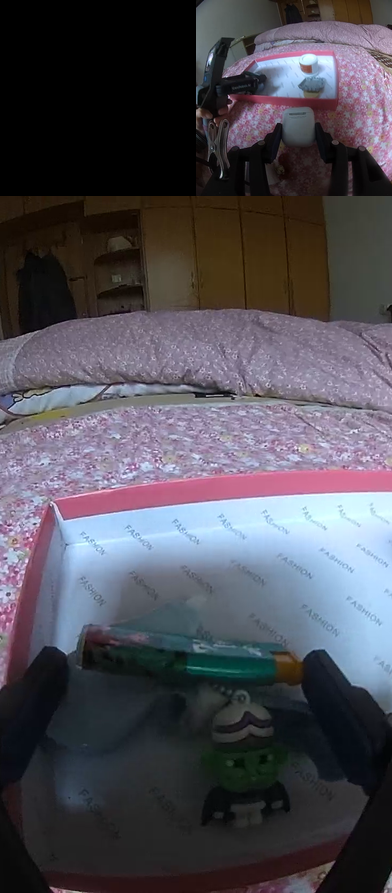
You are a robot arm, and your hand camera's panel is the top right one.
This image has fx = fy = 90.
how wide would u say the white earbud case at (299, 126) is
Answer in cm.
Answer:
~4 cm.
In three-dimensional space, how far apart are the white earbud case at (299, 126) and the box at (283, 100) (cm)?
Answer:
~6 cm.
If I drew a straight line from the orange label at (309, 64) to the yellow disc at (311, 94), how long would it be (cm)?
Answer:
~6 cm.
